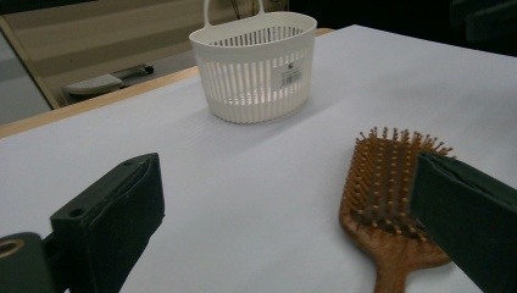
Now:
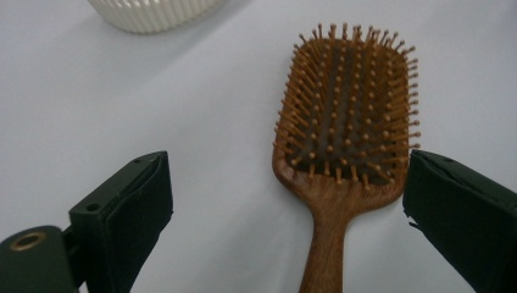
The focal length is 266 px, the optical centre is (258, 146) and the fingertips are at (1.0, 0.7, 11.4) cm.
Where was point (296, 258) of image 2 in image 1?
out of view
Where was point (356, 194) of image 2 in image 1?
[413, 249]
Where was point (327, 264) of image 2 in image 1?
out of view
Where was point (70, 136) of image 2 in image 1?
[174, 184]
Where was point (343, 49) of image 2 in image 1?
[395, 146]
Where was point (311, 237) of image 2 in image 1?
[375, 280]
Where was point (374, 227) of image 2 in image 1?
[435, 287]
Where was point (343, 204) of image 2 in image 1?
[402, 254]
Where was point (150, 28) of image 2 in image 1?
[245, 120]
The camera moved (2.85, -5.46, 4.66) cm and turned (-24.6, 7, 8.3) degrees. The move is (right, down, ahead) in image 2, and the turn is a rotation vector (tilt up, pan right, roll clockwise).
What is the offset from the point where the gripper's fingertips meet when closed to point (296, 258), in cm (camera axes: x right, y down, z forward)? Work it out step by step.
Match in image 1: out of view, so can't triangulate
Depth by eye ≈ 15.3 cm
Right of the camera = (x - centre x) * depth / focal length = (296 - 258) * 15.3 / 266 = 2.2 cm
Down from the camera = (y - centre y) * depth / focal length = (258 - 146) * 15.3 / 266 = 6.4 cm
Offset = (right, down, depth) - fingertips = (2.2, 6.4, 15.3) - (1.0, 0.7, 11.4) = (1.2, 5.7, 3.9) cm
Between the fingers? no
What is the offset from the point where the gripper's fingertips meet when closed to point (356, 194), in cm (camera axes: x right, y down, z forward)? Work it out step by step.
Match in image 1: (413, 249)
Lens distortion: small
With the camera's turn undone = (413, 249) rotated by (24.6, -7, -8.3) degrees = (370, 109)
Shift in y = 109 - 194 = -85 px
Pixels from centre = 109 - 146 = -37 px
Depth = (focal length * move down - pixels from centre * move ahead) / shift = (266 * (-5.46) - (-37) * 4.66) / (-85) = (-1452.36 - (-172.42)) / (-85) = -1279.94 / (-85) = 15.1 cm
Right of the camera = (x - centre x) * depth / focal length = (356 - 258) * 15.1 / 266 = 5.6 cm
Down from the camera = (y - centre y) * depth / focal length = (194 - 146) * 15.1 / 266 = 2.7 cm
Offset = (right, down, depth) - fingertips = (5.6, 2.7, 15.1) - (1.0, 0.7, 11.4) = (4.6, 2.0, 3.7) cm
Between the fingers? no
